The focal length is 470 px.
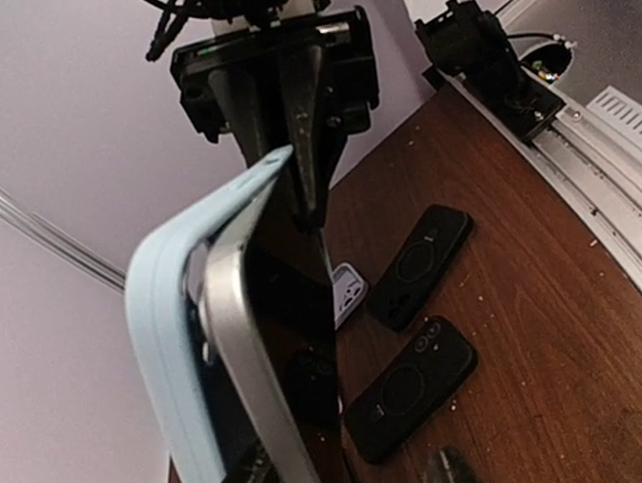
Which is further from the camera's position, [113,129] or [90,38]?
[113,129]

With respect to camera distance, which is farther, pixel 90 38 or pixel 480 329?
pixel 90 38

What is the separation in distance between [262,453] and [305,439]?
0.035 feet

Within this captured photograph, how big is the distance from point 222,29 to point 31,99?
0.685m

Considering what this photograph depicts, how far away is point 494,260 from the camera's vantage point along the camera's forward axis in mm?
438

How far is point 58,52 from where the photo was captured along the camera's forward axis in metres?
0.652

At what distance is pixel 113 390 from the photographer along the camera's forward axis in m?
0.751

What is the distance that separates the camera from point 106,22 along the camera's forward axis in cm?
63.5

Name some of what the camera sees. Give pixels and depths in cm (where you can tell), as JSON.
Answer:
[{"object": "case", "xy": [162, 339], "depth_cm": 7.6}, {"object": "phone", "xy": [296, 297]}]

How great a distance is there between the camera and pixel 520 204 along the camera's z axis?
0.447 metres

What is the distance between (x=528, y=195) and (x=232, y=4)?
1.227ft

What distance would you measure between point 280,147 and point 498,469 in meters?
0.291

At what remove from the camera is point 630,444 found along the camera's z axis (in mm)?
250

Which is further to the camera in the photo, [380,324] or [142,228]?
[142,228]

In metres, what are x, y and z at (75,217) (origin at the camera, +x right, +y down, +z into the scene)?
(-0.491, -0.045, 0.847)

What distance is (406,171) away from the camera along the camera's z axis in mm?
637

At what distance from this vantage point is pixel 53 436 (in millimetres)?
608

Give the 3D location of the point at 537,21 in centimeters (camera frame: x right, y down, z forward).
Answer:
(31.5, -32.2, 58.2)
